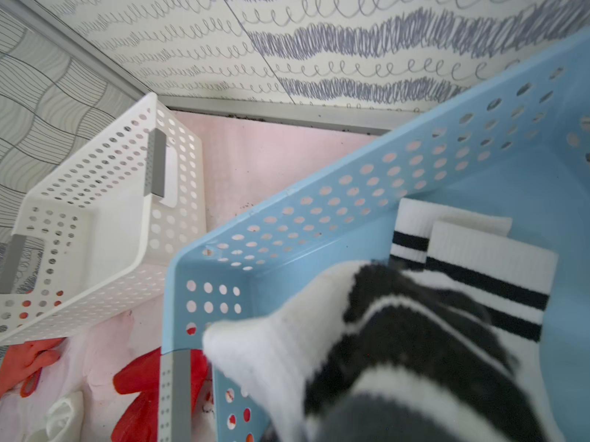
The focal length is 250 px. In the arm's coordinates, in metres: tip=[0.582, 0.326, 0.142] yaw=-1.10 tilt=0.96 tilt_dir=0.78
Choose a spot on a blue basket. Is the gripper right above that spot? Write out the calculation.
Blue basket: pixel (554, 139)
Going straight down, the gripper lands at: (373, 349)
Error right in the image ≈ 0.137 m
Error up in the image ≈ 0.121 m
Image right, in the arm's axes = (cos(yaw), sin(yaw)) = (cos(-1.10), sin(-1.10)) = (0.454, -0.891)
Image up, in the arm's axes = (-sin(yaw), cos(yaw)) = (0.891, 0.454)
Move = error right × image right + error up × image up = 0.137 × (0.454, -0.891) + 0.121 × (0.891, 0.454) = (0.170, -0.067) m
New position = tip + move = (0.582, 0.326) + (0.170, -0.067) = (0.752, 0.259) m
Length of the move = √(0.170² + (-0.067)²) = 0.183 m
Lined up (within 0.02 m)? 0.183 ≥ 0.02, so no
